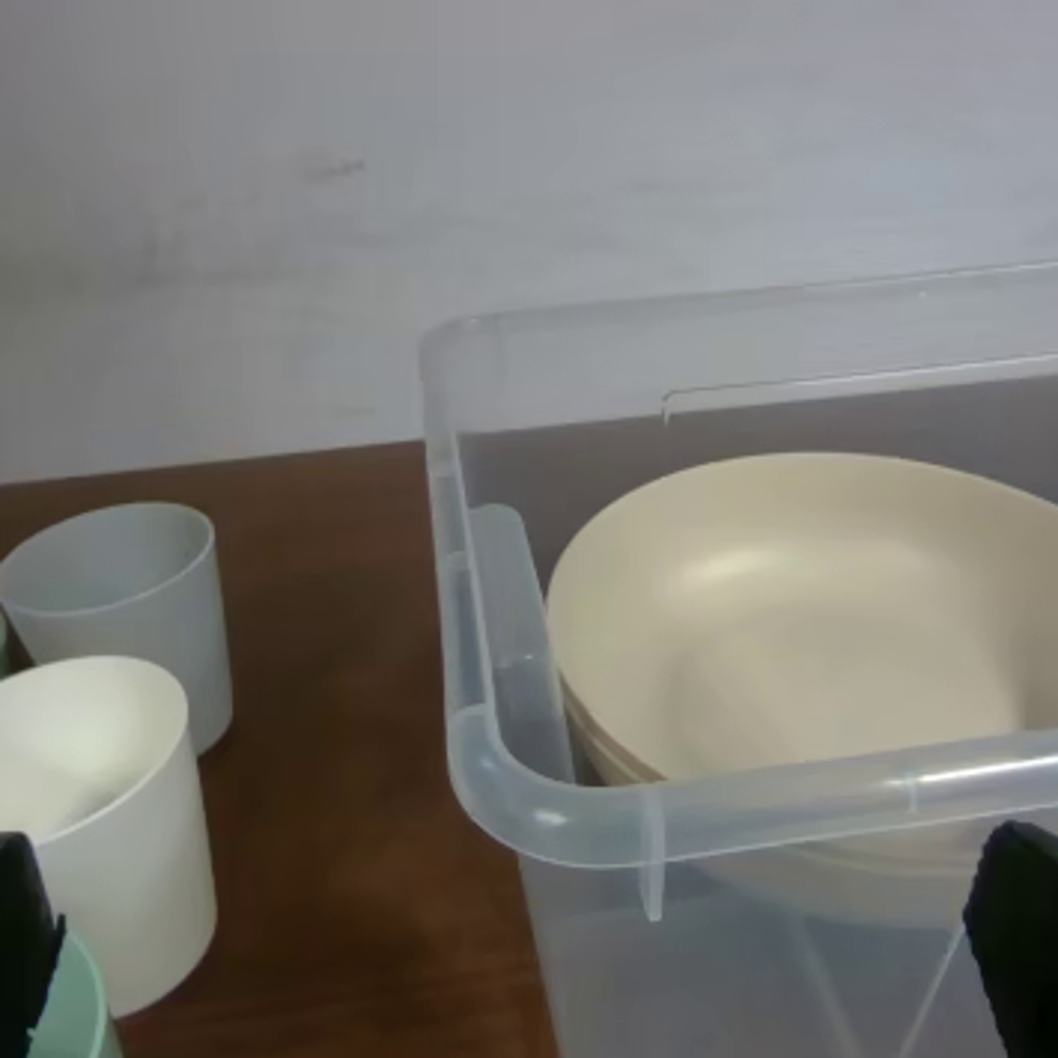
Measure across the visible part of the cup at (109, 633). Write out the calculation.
True size ≈ 6.5 cm
Endpoints: (25, 643), (220, 622)
Size in pixels = √((220 - 25)² + (643 - 622)²) = 196 px
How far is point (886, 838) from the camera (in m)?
0.165
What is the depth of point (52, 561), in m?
0.358
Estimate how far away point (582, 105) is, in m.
0.535
